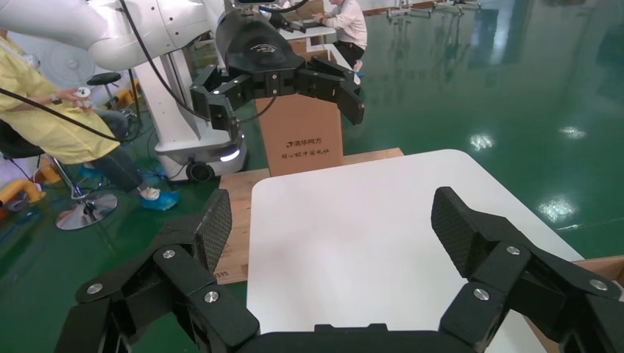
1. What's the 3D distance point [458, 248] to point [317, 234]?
Approximately 51.2 centimetres.
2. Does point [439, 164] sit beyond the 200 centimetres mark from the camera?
No.
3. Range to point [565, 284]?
Approximately 8.9 centimetres.
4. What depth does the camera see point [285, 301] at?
Approximately 50.6 centimetres.
